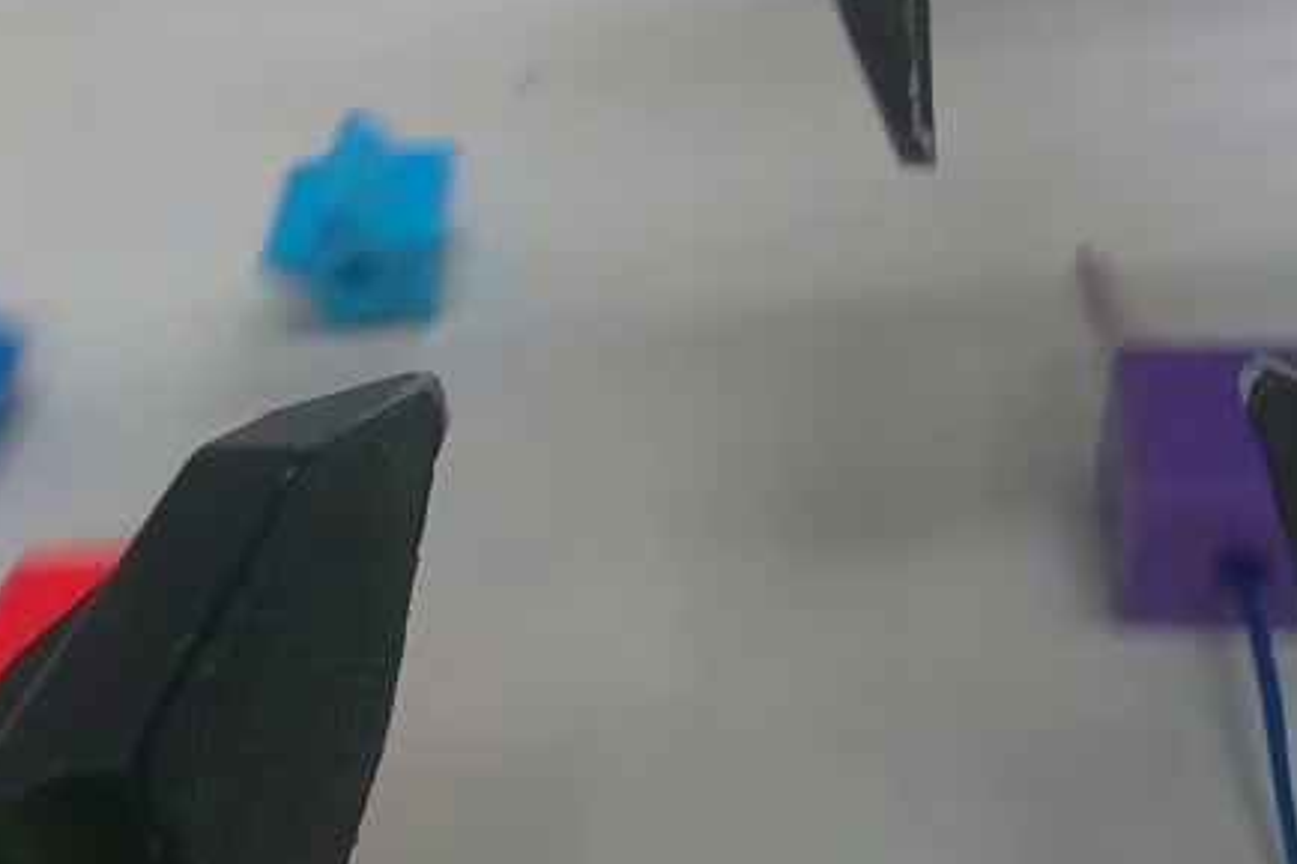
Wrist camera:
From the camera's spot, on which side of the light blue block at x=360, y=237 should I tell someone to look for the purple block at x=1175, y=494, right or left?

right

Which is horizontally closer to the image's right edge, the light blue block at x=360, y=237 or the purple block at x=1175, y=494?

the purple block

